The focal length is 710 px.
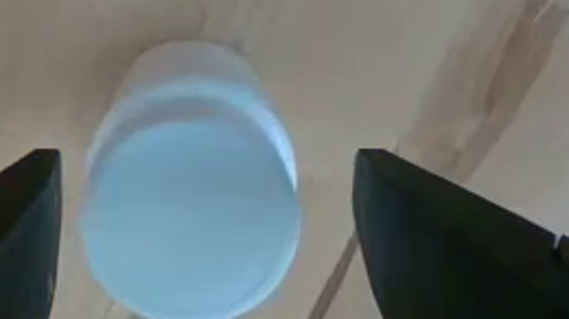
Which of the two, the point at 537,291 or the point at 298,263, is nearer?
the point at 537,291

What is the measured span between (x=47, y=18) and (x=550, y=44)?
5.13 inches

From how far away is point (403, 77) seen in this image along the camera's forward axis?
0.633 ft

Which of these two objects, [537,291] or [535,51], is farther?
[535,51]

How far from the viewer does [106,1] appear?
0.579ft

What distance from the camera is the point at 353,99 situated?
0.633ft

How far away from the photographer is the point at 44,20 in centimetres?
17.6

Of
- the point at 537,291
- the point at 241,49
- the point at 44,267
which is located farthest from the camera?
the point at 241,49

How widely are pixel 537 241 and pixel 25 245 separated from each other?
5.7cm

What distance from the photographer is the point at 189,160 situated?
0.123 metres

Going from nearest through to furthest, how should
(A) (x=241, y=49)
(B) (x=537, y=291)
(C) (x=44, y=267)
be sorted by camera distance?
(B) (x=537, y=291) → (C) (x=44, y=267) → (A) (x=241, y=49)

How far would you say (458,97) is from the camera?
0.197 meters

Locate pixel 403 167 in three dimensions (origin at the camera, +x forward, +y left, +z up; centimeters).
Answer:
(10.3, -1.6, -0.1)

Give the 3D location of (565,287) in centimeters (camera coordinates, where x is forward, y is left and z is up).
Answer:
(7.1, -2.5, -1.1)

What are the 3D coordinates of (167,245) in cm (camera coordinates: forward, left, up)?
(12.8, 2.1, -1.5)

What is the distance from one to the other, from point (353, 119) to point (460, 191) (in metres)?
0.101

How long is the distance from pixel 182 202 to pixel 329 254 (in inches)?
3.41

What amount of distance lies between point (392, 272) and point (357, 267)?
109 millimetres

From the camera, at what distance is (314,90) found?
0.191 m

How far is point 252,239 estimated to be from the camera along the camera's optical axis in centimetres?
12.8

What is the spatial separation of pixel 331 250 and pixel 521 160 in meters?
0.055

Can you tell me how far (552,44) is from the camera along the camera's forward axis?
196 millimetres
